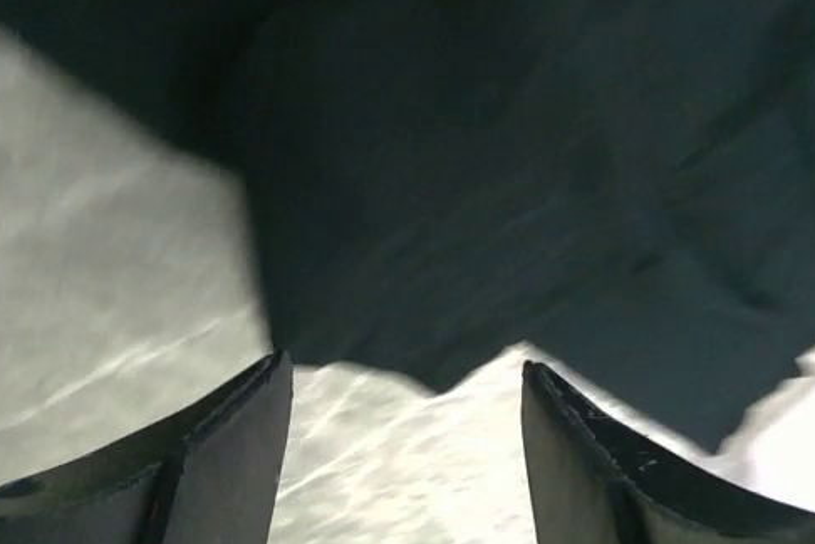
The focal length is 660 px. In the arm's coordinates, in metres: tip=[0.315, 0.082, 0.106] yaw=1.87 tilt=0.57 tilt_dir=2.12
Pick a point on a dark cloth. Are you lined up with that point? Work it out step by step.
Dark cloth: at (619, 130)
Spot straight below the gripper: (264, 183)
Error right in the picture ≈ 0.149 m
Error up in the picture ≈ -0.020 m (as if seen from straight overhead; perspective puts the point's pixel above the landing spot)
Picture right, in the arm's axes = (cos(yaw), sin(yaw)) = (cos(1.87), sin(1.87)) = (-0.295, 0.956)
Picture up, in the arm's axes = (-sin(yaw), cos(yaw)) = (-0.956, -0.295)
Move = error right × picture right + error up × picture up = 0.149 × (-0.295, 0.956) + (-0.020) × (-0.956, -0.295) = (-0.025, 0.148) m
Goal = tip + move = (0.315, 0.082) + (-0.025, 0.148) = (0.290, 0.230) m
Length of the move = √((-0.025)² + 0.148²) = 0.150 m
Lined up (within 0.02 m)? 0.150 ≥ 0.02, so no
